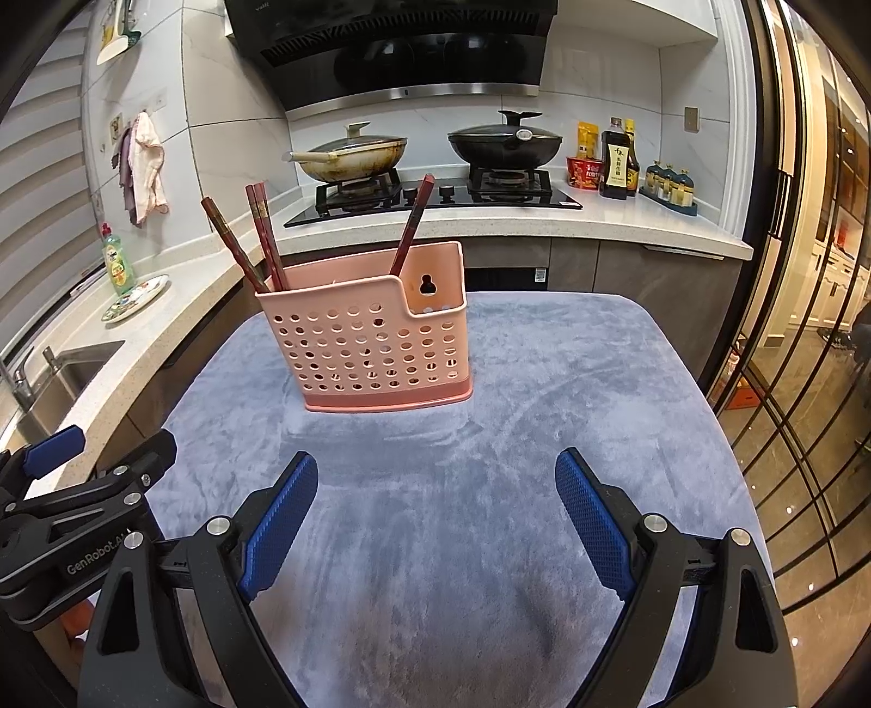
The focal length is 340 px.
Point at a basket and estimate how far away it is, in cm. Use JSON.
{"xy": [367, 340], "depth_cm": 29.2}
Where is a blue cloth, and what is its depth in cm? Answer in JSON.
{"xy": [436, 579], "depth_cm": 20.8}
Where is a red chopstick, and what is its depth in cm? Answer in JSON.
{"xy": [424, 190], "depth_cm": 21.5}
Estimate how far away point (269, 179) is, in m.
0.909
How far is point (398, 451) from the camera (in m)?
0.303
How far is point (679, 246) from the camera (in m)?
0.635
